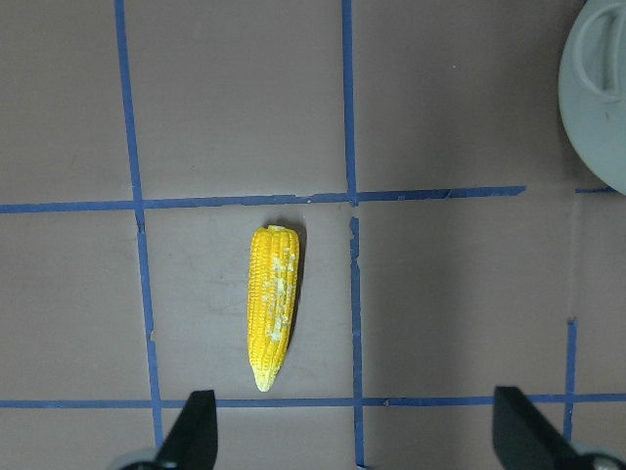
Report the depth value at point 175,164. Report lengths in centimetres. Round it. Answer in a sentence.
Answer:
The range from the camera to point 175,164 is 49 cm.
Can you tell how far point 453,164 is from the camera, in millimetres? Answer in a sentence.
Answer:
The camera is separated from point 453,164 by 479 mm.
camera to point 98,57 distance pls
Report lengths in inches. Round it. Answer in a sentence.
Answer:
Point 98,57 lies at roughly 19 in from the camera.
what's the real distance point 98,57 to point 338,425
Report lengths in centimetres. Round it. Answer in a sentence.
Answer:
Measured point to point, point 98,57 and point 338,425 are 49 cm apart.
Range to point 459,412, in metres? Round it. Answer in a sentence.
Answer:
Point 459,412 has a depth from the camera of 0.52 m.
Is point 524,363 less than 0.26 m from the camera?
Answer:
nope
